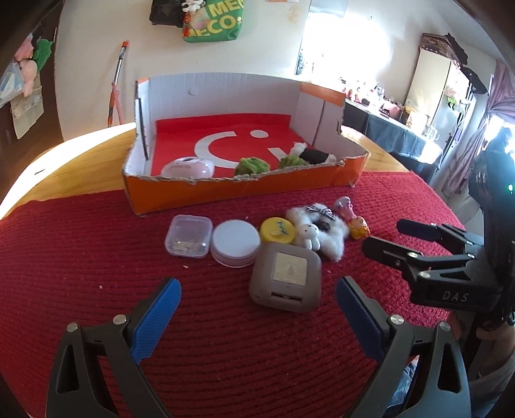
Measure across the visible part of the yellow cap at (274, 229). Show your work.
Real size ≈ 2.8 cm
Endpoints: (259, 228), (295, 231)
Size in pixels = √((295 − 259)² + (231 − 228)²) = 36 px
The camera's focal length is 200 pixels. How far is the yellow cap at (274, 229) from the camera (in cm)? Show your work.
Distance = focal length × real size ÷ size in pixels = 200 × 2.8 ÷ 36 = 15.6 cm
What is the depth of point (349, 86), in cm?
100.9
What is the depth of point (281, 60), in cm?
94.4
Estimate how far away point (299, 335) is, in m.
0.11
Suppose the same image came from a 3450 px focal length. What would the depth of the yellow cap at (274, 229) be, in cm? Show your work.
Distance = focal length × real size ÷ size in pixels = 3450 × 2.8 ÷ 36 = 268.3 cm
